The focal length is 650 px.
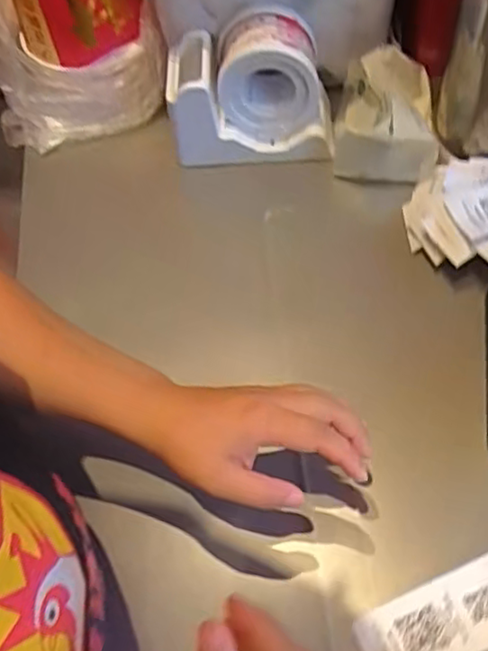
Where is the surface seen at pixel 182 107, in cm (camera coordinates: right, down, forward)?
(-5.2, -19.1, 61.5)

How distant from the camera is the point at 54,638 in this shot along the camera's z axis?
28.0 centimetres

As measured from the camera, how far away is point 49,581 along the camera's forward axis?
285 mm

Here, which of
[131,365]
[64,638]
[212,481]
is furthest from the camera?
[131,365]

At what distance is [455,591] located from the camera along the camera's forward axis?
39.2cm

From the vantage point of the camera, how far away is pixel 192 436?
38.4cm

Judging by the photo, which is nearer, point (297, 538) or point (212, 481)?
point (212, 481)

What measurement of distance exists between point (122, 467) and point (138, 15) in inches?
17.17

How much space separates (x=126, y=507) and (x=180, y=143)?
353mm

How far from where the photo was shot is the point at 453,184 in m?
0.592

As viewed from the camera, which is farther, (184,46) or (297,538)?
(184,46)

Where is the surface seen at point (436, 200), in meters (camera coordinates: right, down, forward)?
(0.173, -0.110, 0.579)

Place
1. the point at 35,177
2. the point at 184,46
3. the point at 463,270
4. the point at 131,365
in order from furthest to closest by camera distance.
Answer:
the point at 35,177 > the point at 184,46 > the point at 463,270 > the point at 131,365

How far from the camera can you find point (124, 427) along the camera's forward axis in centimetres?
39.9

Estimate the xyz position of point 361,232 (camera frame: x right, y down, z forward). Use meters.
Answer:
(0.115, -0.087, 0.629)

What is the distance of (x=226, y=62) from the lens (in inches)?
24.26

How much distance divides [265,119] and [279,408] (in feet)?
1.163

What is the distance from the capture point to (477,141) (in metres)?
0.631

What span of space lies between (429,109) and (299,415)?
419 mm

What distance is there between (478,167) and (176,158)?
0.291 meters

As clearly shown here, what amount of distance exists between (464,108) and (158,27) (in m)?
0.295

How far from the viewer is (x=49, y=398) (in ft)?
1.330
